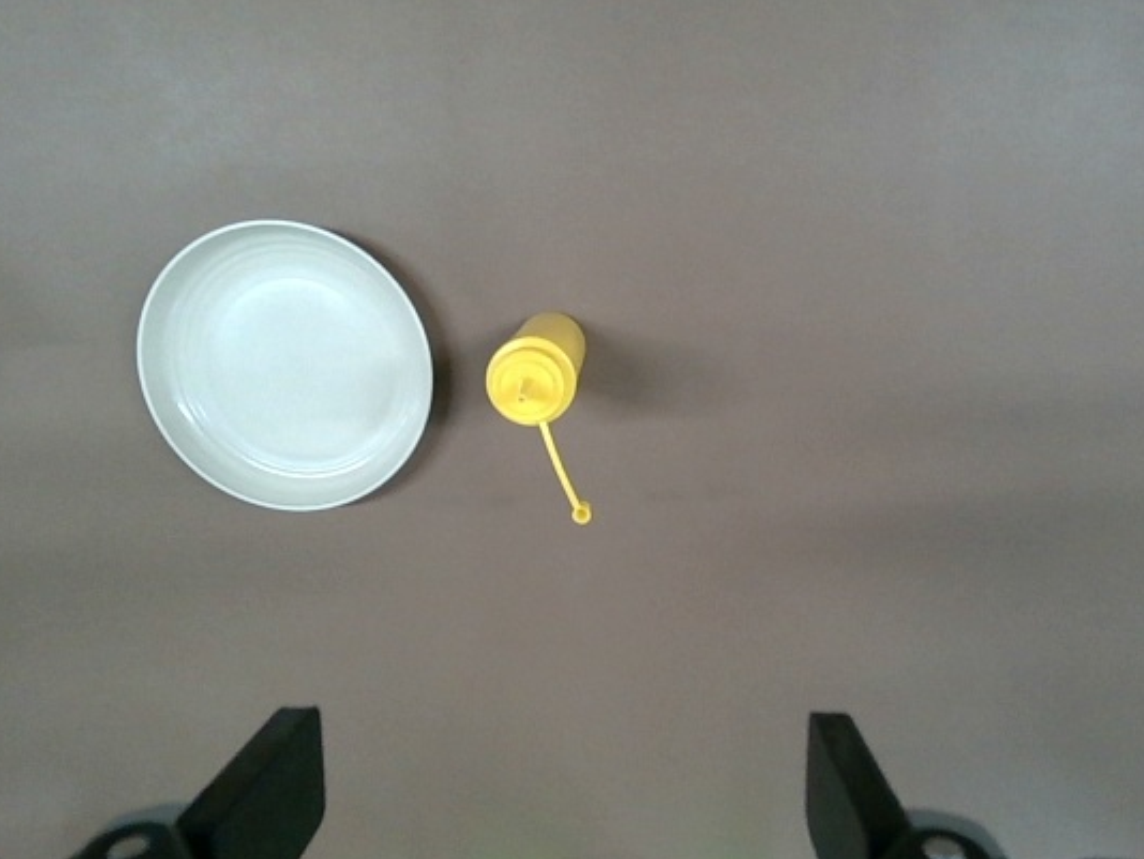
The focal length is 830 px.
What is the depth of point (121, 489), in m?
0.604
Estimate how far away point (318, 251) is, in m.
0.548
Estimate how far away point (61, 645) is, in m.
0.636
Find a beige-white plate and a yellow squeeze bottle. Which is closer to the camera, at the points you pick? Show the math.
Beige-white plate: pixel (174, 373), depth ≈ 56.8 cm
Yellow squeeze bottle: pixel (534, 373), depth ≈ 42.6 cm
Compare the depths: 42.6 < 56.8
Answer: yellow squeeze bottle
